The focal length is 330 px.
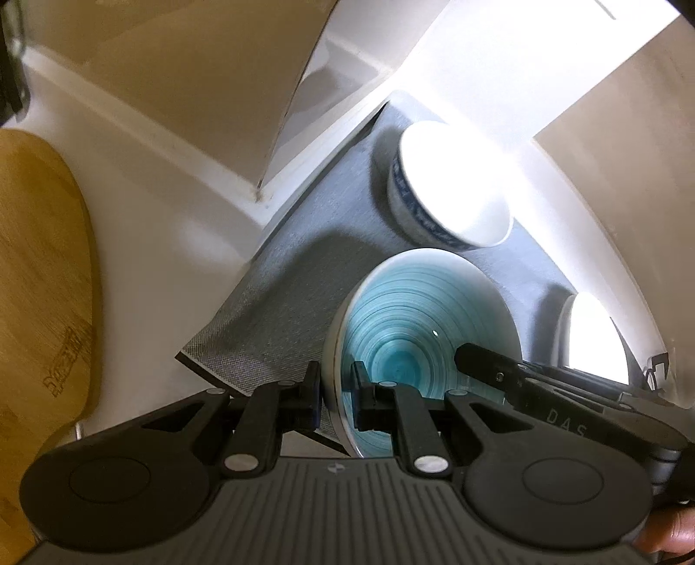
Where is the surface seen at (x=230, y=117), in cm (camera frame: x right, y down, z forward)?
(-4.9, -8.0, 12.6)

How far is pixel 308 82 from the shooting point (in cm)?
10.6

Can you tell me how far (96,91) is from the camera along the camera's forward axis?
140 millimetres

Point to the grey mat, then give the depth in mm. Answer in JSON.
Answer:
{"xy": [296, 296], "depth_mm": 206}

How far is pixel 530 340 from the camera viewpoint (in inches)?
11.70

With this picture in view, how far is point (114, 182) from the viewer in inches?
6.95

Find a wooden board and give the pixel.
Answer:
(39,278)

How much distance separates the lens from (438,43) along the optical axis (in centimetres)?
22.3

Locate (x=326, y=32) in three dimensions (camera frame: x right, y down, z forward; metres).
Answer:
(-0.004, -0.085, 0.081)

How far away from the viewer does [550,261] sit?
1.154 ft

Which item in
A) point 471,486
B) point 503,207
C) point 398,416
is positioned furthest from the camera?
point 503,207

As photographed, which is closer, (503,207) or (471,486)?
(471,486)

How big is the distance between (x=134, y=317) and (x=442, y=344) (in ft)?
0.603

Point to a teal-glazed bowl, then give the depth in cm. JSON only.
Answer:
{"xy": [417, 330], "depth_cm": 18.7}

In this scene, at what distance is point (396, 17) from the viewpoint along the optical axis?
121 millimetres

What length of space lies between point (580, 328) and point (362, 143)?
1.080ft

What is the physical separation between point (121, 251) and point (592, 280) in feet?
2.024

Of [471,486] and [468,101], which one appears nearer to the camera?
[471,486]

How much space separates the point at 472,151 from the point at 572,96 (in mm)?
122

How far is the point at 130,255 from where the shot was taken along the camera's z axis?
0.563 feet
